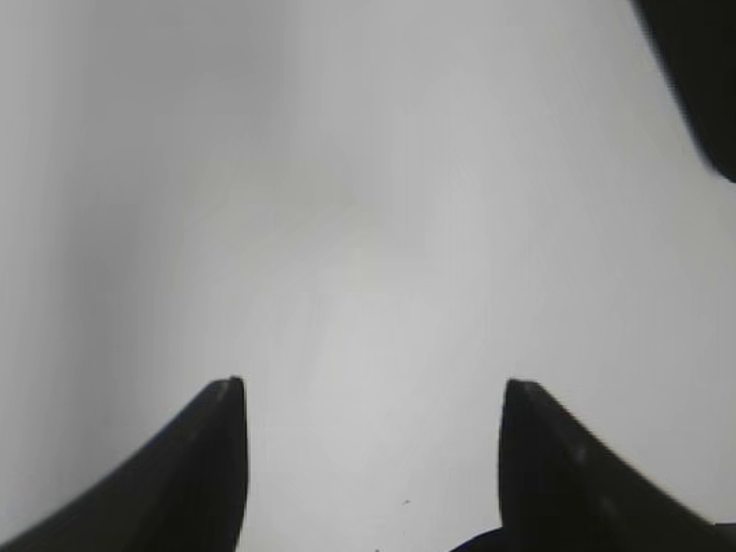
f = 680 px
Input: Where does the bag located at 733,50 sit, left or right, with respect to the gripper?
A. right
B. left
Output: A.
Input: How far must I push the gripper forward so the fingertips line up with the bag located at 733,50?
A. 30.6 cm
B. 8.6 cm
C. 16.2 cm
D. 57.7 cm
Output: C.
